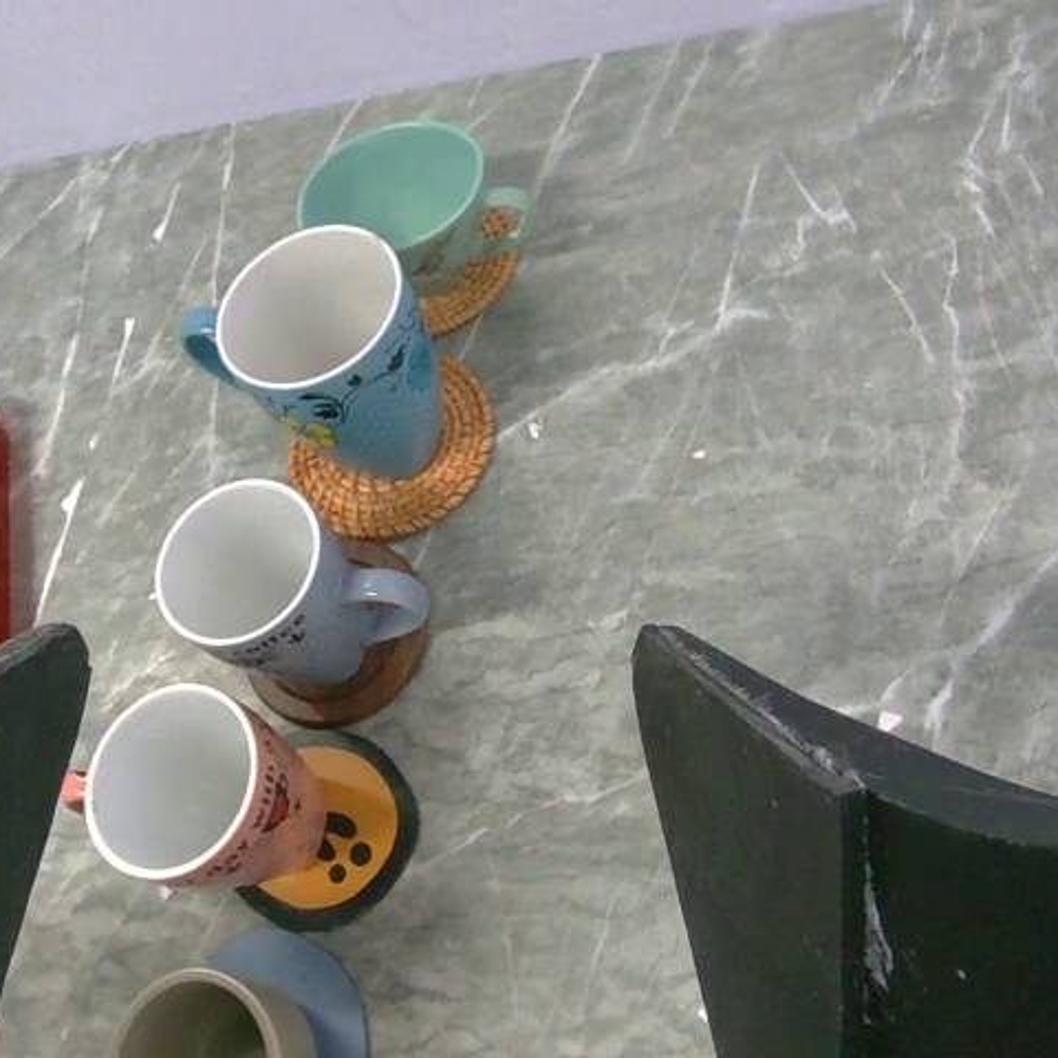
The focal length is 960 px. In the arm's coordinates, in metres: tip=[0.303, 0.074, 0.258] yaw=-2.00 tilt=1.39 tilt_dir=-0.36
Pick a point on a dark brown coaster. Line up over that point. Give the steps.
Dark brown coaster: pixel (320, 706)
Where the gripper would land: (610, 887)
Offset right in the image ≈ -0.116 m
Offset up in the image ≈ 0.081 m
Image right, in the arm's axes = (cos(yaw), sin(yaw)) = (cos(-2.00), sin(-2.00)) = (-0.416, -0.909)
Image up, in the arm's axes = (-sin(yaw), cos(yaw)) = (0.909, -0.416)
Move = offset right × image right + offset up × image up = -0.116 × (-0.416, -0.909) + 0.081 × (0.909, -0.416) = (0.122, 0.072) m
Goal = tip + move = (0.303, 0.074) + (0.122, 0.072) = (0.425, 0.146) m
Distance to move = √(0.122² + 0.072²) = 0.142 m
Lined up before moving (within 0.02 m)? 0.142 ≥ 0.02, so no
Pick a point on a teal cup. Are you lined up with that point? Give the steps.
Teal cup: pixel (400, 186)
Where the gripper would land: (610, 887)
Offset right in the image ≈ -0.063 m
Offset up in the image ≈ 0.336 m
Image right, in the arm's axes = (cos(yaw), sin(yaw)) = (cos(-2.00), sin(-2.00)) = (-0.416, -0.909)
Image up, in the arm's axes = (-sin(yaw), cos(yaw)) = (0.909, -0.416)
Move = offset right × image right + offset up × image up = -0.063 × (-0.416, -0.909) + 0.336 × (0.909, -0.416) = (0.332, -0.083) m
Goal = tip + move = (0.303, 0.074) + (0.332, -0.083) = (0.635, -0.009) m
Distance to move = √(0.332² + (-0.083)²) = 0.342 m
Lined up (within 0.02 m)? 0.342 ≥ 0.02, so no
